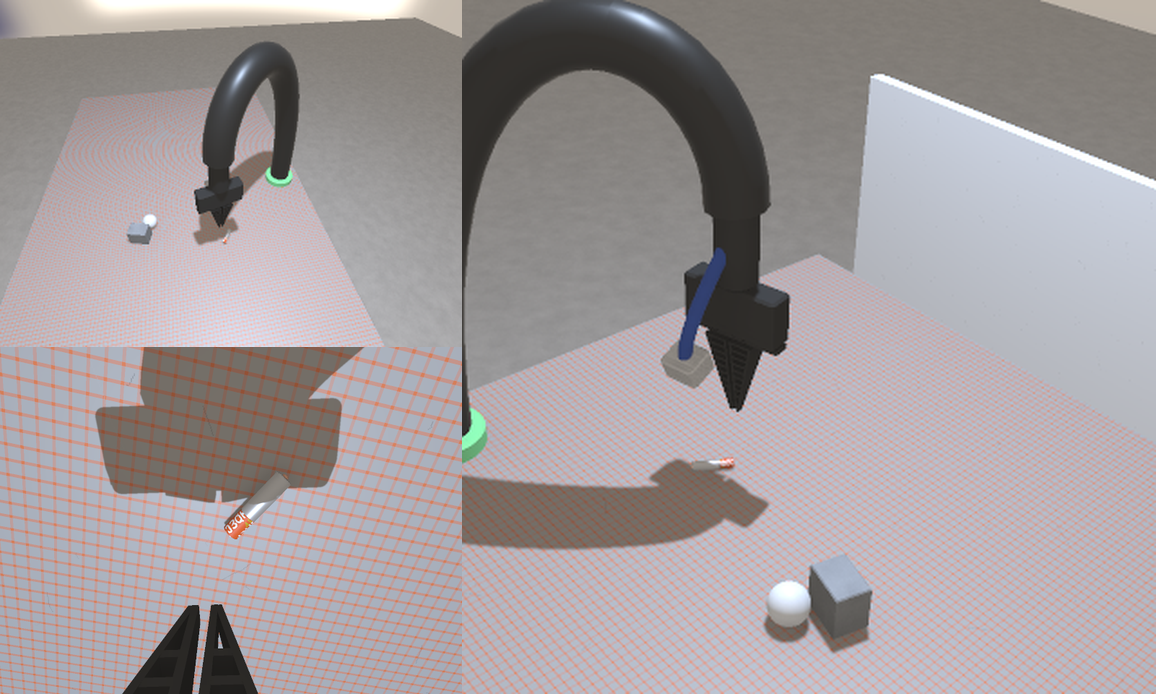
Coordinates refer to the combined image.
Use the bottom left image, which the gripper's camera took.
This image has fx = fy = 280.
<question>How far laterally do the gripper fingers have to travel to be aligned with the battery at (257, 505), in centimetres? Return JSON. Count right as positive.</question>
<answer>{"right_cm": 2.2}</answer>
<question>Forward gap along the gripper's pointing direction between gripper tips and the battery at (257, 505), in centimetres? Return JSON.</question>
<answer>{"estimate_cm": 7.3}</answer>
